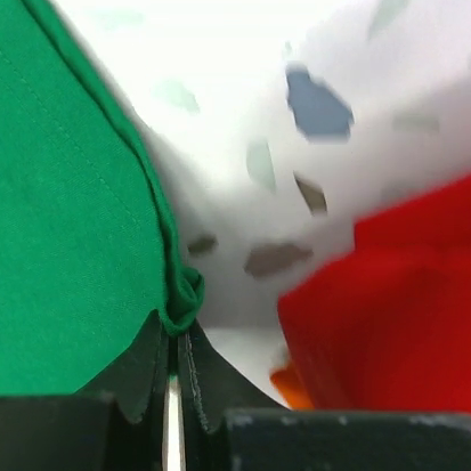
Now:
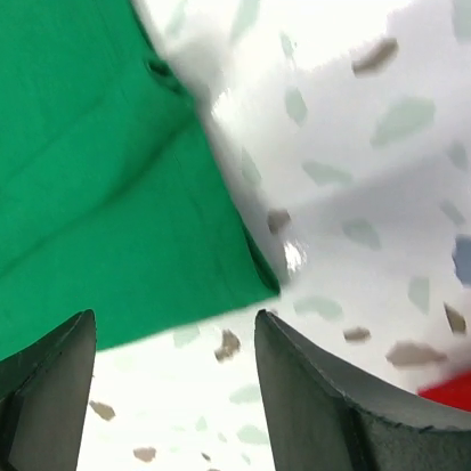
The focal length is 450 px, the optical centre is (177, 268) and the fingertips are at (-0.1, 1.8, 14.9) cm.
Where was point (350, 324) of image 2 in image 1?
[191, 230]
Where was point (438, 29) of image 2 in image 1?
out of view
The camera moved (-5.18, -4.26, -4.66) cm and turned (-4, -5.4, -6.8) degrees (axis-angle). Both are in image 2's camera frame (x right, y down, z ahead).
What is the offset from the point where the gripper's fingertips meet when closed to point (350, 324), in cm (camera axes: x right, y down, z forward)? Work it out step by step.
Same point in image 1: (191, 230)
Lens distortion: small
With the camera's turn undone = (191, 230) rotated by (4, 5.4, 6.8) degrees = (240, 202)
Disparity in y = 202 - 324 = -122 px
Pixels from centre = 202 - 268 = -66 px
Depth = (focal length * move down - pixels from centre * move ahead) / disparity = (450 * (-4.26) - (-66) * (-4.66)) / (-122) = (-1917 - 307.56) / (-122) = -2224.56 / (-122) = 18.2 cm
Right of the camera = (x - centre x) * depth / focal length = (350 - 177) * 18.2 / 450 = 7.0 cm
Down from the camera = (y - centre y) * depth / focal length = (324 - 268) * 18.2 / 450 = 2.3 cm
Offset = (right, down, depth) - fingertips = (7.0, 2.3, 18.2) - (-0.1, 1.8, 14.9) = (7.1, 0.5, 3.3) cm
Between the fingers? no
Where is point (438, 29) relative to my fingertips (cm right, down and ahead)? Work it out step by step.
Same point in image 1: out of view, so can't triangulate
Depth by eye ~ 13.1 cm
Right of the camera ~ 7.7 cm
Down from the camera ~ -7.1 cm
Offset = (right, down, depth) - fingertips = (7.7, -7.1, 13.1) - (-0.1, 1.8, 14.9) = (7.8, -8.9, -1.8) cm
Between the fingers? no
